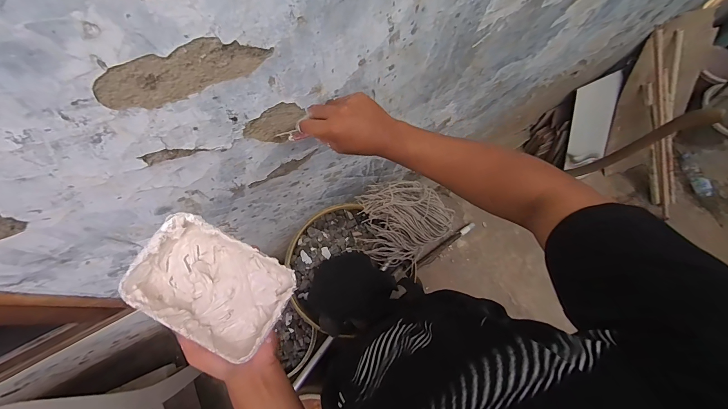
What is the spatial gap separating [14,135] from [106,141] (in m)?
0.073

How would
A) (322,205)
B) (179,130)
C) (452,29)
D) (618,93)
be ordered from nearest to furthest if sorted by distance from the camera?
1. (179,130)
2. (452,29)
3. (322,205)
4. (618,93)

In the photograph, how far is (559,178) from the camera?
36.4cm

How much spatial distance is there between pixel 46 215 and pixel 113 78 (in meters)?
0.244

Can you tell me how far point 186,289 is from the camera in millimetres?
396

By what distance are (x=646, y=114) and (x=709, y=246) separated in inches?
38.95

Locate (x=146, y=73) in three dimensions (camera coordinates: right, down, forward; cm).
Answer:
(-21.7, -13.1, 32.5)

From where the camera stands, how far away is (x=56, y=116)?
0.315 m

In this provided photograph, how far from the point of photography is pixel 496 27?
61.5 cm

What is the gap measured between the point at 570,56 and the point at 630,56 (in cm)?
60.8

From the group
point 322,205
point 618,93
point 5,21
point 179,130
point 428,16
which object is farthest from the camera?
point 618,93

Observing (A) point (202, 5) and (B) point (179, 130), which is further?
(B) point (179, 130)

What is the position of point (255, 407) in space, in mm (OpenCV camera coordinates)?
(-126, 236, 377)

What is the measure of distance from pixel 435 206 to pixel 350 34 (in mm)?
423

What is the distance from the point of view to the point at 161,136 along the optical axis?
40.3cm

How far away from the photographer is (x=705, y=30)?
1423 millimetres

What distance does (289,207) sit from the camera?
0.834 meters

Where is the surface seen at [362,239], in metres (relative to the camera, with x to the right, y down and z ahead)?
(-0.003, 0.085, 0.794)

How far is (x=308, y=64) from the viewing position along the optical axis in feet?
1.417

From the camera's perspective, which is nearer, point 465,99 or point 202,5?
point 202,5

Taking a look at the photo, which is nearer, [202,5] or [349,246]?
[202,5]

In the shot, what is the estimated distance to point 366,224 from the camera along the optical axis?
80.8 centimetres

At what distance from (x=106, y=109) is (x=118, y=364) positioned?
141.0 cm
